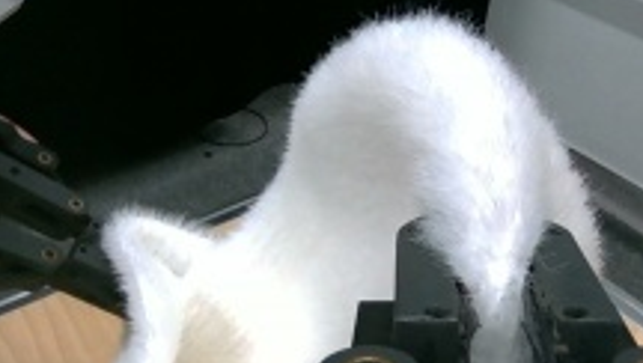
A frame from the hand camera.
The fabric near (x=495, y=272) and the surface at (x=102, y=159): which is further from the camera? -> The surface at (x=102, y=159).
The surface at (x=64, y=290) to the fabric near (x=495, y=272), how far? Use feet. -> About 0.6 ft.
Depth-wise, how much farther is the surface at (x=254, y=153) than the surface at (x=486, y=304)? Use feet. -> About 5.4 ft.
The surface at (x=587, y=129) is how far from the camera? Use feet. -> About 5.0 ft.
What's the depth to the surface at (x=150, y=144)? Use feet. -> About 5.5 ft.
